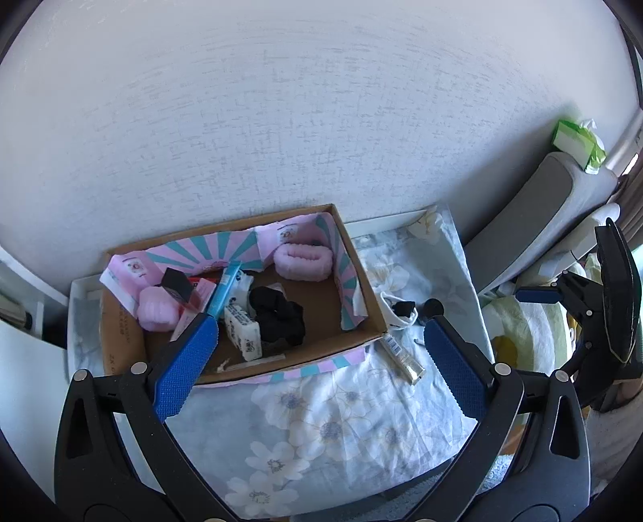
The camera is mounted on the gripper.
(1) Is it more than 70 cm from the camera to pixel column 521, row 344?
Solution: No.
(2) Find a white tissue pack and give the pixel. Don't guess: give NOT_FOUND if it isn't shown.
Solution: column 243, row 333
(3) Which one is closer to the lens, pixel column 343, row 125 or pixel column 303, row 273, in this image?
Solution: Pixel column 343, row 125.
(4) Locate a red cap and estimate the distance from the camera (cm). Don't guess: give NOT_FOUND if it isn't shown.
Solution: NOT_FOUND
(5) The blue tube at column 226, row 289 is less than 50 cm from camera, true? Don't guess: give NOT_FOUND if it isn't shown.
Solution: Yes.
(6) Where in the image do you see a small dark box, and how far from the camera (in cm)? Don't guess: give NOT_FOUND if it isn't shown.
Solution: column 177, row 285, 21.4 cm
